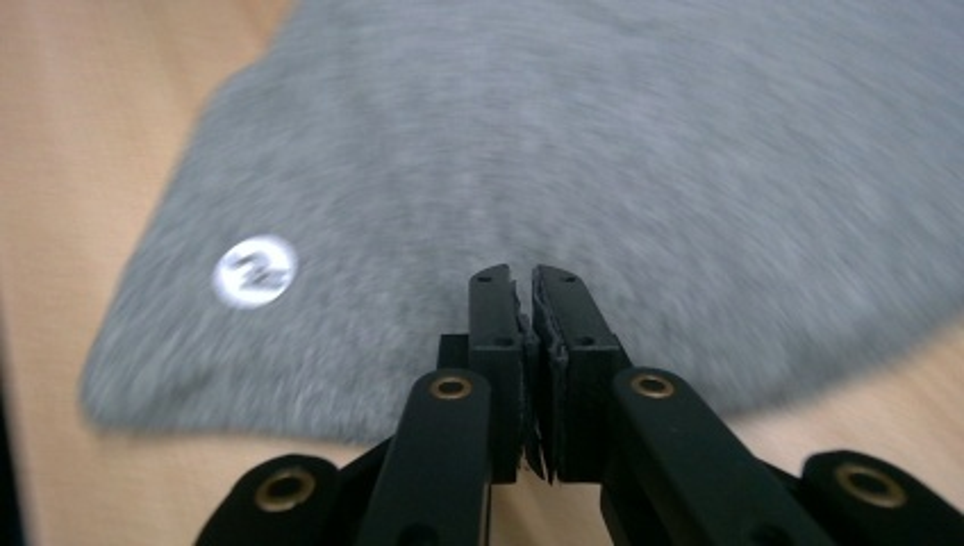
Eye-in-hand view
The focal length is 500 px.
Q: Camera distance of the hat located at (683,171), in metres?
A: approx. 0.131 metres
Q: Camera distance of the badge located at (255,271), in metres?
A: approx. 0.121 metres
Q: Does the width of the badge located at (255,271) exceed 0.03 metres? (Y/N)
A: N
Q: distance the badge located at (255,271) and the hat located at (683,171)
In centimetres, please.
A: approx. 11.2 centimetres
